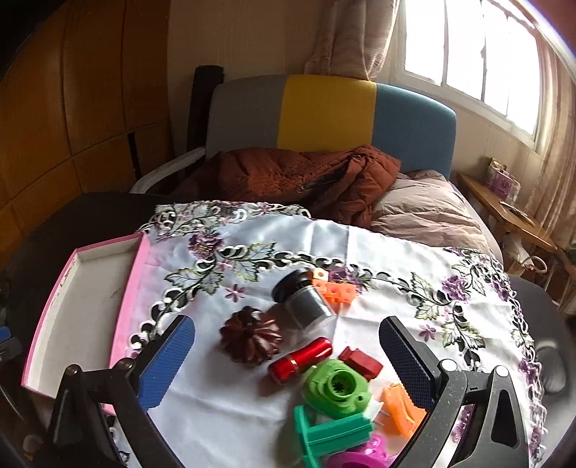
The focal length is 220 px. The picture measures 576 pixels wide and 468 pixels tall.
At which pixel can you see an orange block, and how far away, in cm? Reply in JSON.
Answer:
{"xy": [332, 288], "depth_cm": 27.5}

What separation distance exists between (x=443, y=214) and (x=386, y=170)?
0.227 m

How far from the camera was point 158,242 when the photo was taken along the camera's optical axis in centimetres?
35.5

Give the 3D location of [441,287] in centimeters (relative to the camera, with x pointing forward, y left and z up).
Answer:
(30.2, -26.0, -5.9)

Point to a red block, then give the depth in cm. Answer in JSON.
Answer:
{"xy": [360, 362], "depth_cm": 18.9}

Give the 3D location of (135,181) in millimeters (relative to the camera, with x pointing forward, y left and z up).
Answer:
(1056, 904, 423)

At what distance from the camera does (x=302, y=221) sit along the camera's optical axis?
42.0 centimetres

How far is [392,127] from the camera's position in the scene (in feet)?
2.265

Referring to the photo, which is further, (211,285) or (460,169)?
(460,169)

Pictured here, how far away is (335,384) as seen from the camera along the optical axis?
17.4 cm

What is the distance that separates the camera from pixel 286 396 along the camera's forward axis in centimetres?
18.5

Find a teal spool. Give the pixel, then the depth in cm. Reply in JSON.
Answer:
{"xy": [331, 432], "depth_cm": 12.8}

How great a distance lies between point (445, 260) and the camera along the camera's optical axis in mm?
349

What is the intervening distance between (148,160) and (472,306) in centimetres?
156.5

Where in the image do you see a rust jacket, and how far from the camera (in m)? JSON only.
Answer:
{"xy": [306, 179], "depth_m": 0.617}

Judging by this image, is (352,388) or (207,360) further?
(207,360)

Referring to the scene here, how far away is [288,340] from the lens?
237mm

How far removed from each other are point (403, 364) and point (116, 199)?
29.60 inches

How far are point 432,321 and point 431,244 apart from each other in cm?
25.7

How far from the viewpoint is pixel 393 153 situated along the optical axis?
28.90 inches

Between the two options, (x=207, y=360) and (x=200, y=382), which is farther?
(x=207, y=360)

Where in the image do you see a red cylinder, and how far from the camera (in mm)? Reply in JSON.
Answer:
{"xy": [300, 360], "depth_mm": 196}

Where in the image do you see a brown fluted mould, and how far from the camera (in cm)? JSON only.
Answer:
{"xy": [250, 338], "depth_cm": 19.6}
